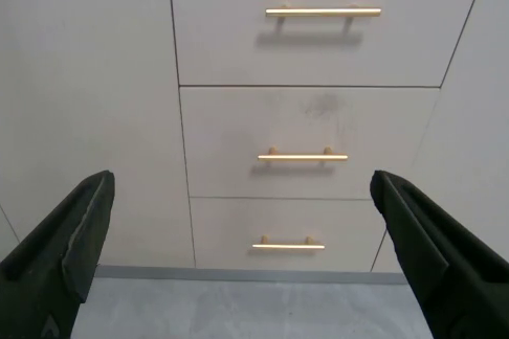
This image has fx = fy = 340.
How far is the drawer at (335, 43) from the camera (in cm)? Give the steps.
True span ~ 41.0 cm
Edges: (177, 43), (456, 43)
Span in pixels = 456 - 177 = 279 px
Distance = focal length * true span / span in pixels = 340 * 41.0 / 279 = 50.0 cm
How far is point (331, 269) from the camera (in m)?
0.838
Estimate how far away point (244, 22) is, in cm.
48.6
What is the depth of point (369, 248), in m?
0.760
